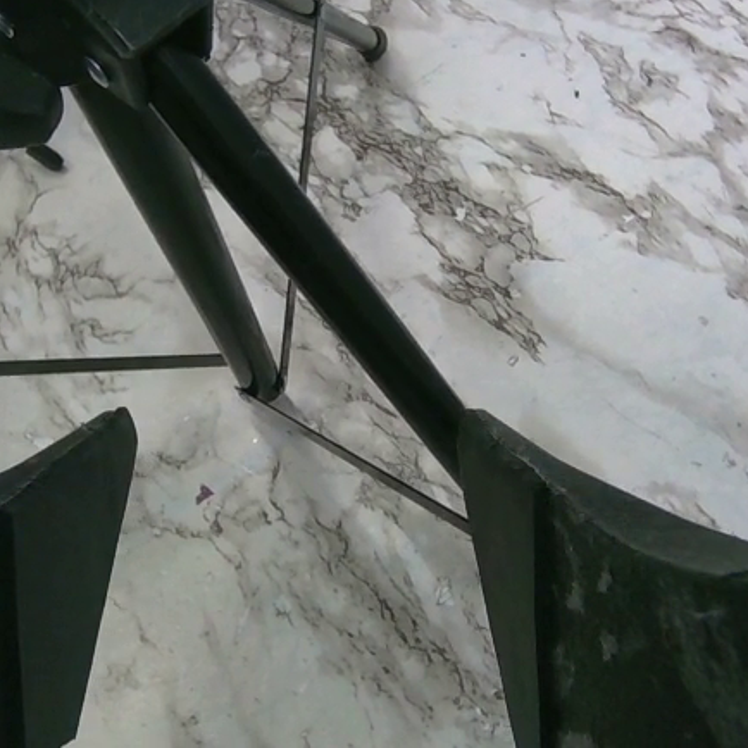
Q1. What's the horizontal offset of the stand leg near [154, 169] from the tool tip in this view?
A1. 3.7 cm to the left, more or less.

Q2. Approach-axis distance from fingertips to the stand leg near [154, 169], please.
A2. 6.8 cm from the fingertips.

